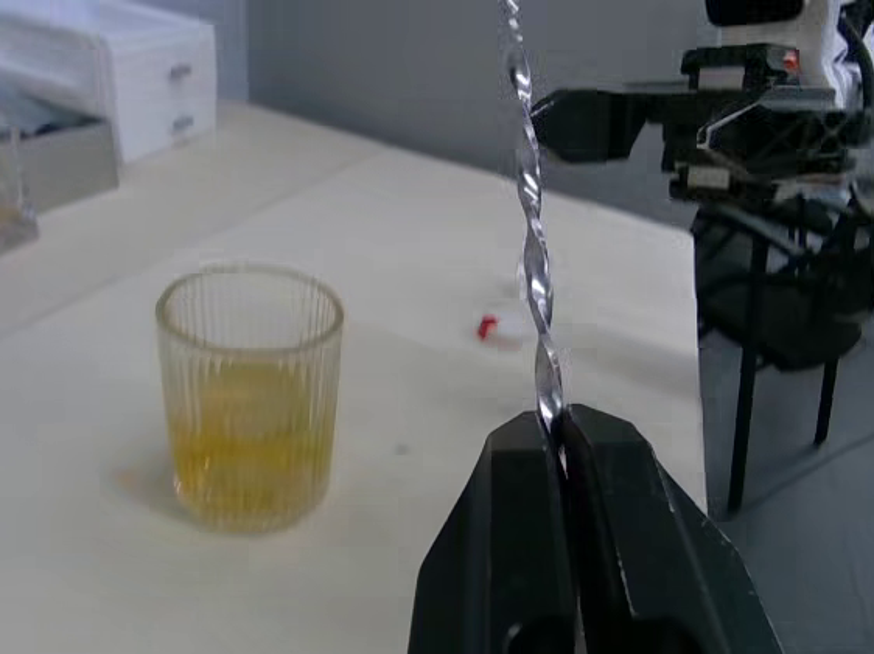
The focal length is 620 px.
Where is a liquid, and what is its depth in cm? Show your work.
Pixel: (251, 434)
Edge pixels: (173, 446), (332, 446)
Size in pixels = 332 - 173 = 159 px
Physical size ≈ 6.3 cm
Depth = focal length * physical size / size in pixels = 620 * 6.3 / 159 = 24.6 cm
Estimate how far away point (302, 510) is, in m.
0.27
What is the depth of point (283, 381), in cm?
23.3
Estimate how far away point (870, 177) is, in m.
0.30
